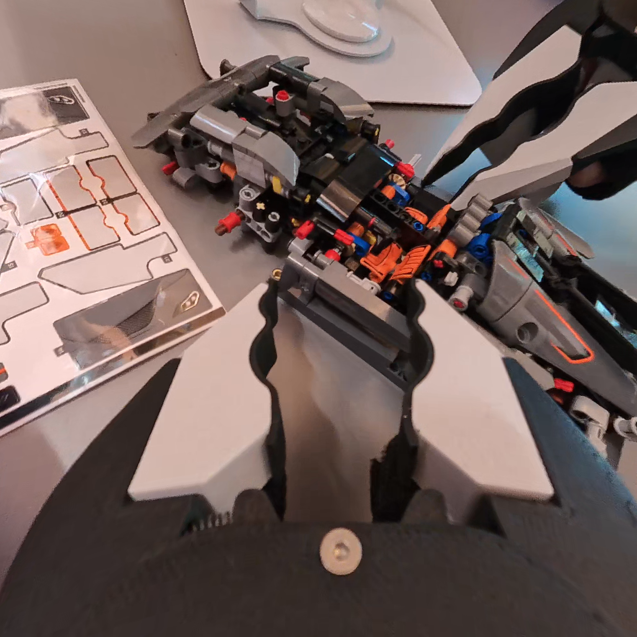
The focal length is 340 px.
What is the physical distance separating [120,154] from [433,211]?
16.6 centimetres

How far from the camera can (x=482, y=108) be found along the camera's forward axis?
0.185m

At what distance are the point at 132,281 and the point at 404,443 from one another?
0.463ft

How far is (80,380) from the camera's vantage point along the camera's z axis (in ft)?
0.462

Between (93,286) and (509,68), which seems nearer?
(93,286)

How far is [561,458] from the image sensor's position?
6.2 cm

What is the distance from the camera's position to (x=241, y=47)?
231 millimetres

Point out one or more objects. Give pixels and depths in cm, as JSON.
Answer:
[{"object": "half-built lego car", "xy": [376, 228], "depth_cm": 15.6}, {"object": "sticker sheet", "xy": [50, 219], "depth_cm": 16.3}, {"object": "grey worktop", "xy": [50, 24], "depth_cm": 20.6}]

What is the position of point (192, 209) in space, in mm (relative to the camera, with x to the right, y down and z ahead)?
(-65, -57, 181)

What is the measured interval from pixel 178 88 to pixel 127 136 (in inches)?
1.95

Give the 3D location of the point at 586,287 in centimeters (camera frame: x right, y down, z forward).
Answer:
(12.1, -1.4, 14.2)

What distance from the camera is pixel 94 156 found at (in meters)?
0.180

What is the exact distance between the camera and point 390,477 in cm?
14.8

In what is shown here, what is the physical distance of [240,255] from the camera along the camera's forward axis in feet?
0.580

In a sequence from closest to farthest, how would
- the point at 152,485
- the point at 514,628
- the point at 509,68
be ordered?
1. the point at 514,628
2. the point at 152,485
3. the point at 509,68

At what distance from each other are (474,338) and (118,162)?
191 millimetres

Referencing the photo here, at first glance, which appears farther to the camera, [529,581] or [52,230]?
[52,230]

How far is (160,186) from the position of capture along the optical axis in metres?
0.181
